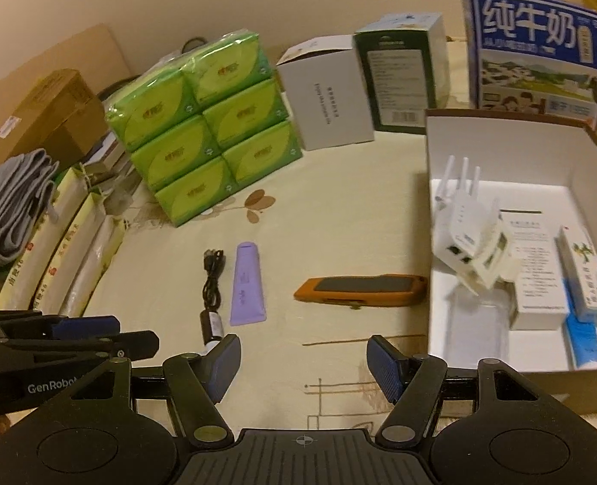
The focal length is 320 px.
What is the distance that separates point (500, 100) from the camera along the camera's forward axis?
0.38 m

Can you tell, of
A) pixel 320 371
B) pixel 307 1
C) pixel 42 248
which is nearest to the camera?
pixel 320 371

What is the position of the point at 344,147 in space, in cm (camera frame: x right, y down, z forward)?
(8.3, -17.5, 56.8)

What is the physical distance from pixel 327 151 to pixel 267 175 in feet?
0.39

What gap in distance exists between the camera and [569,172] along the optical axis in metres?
0.34

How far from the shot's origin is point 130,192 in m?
0.69

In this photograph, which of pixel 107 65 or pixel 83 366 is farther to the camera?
pixel 107 65

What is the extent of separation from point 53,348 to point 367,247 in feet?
1.14

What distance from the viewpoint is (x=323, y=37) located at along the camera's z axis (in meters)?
0.52

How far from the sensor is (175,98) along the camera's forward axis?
1.400 ft

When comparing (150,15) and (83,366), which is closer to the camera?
(83,366)

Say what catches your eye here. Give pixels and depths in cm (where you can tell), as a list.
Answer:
- white clip rack (492, 264): 26.4 cm
- blue tube (582, 341)
- open brown box (594, 141)
- white router (468, 225): 31.1 cm

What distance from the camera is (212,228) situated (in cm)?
51.3

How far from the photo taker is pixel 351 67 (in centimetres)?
46.2

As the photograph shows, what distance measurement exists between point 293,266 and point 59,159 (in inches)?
24.27

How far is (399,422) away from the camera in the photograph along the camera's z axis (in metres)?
0.06

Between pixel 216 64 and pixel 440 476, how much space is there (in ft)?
1.69

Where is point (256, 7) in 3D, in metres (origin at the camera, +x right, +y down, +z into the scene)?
(-0.159, -0.876, 0.955)
